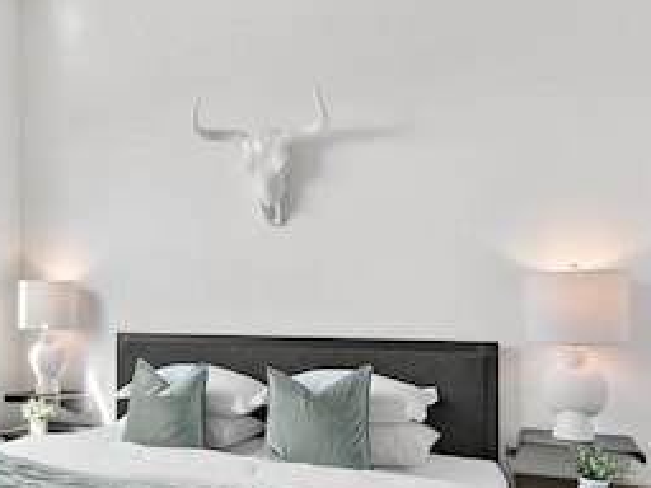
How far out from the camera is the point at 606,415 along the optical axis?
10.2 feet

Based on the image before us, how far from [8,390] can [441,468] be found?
2630 mm

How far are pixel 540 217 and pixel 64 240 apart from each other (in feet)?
8.39

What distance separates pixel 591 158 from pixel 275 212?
1.37m

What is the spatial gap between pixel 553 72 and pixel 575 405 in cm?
142

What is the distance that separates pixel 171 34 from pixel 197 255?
4.14 feet

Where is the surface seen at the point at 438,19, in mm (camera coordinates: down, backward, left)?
(-1022, -3489, -467)

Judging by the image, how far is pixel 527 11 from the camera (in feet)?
11.1

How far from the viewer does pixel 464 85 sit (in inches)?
134

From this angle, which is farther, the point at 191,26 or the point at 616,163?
the point at 191,26

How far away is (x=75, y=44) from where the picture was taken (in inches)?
159

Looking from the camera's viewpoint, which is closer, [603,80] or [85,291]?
[603,80]

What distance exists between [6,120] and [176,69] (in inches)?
45.2

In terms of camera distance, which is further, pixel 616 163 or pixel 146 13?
pixel 146 13

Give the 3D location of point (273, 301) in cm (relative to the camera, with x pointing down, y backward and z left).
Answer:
(30, -353, 29)

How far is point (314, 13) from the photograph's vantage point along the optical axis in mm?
3657

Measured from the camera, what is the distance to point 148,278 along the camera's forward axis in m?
3.75

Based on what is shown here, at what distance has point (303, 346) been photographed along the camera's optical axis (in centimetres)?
338

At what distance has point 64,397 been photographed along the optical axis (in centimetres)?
374

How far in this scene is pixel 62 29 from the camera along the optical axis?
161 inches

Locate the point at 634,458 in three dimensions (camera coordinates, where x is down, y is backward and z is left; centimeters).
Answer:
(85, -292, -115)
